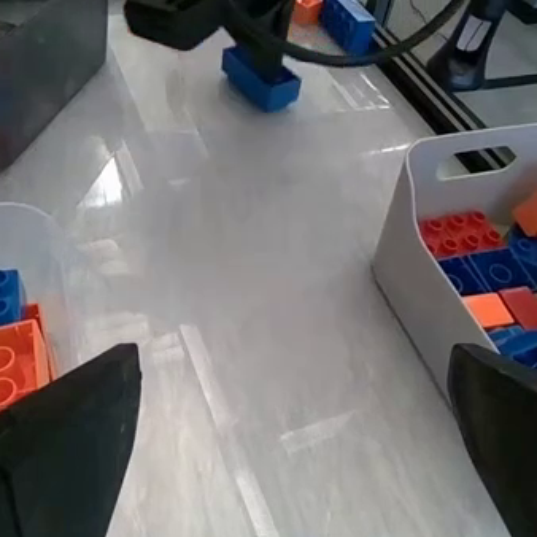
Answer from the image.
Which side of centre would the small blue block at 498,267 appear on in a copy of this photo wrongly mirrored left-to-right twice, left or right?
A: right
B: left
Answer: A
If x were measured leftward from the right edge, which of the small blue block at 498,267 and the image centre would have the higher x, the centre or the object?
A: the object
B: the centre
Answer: B
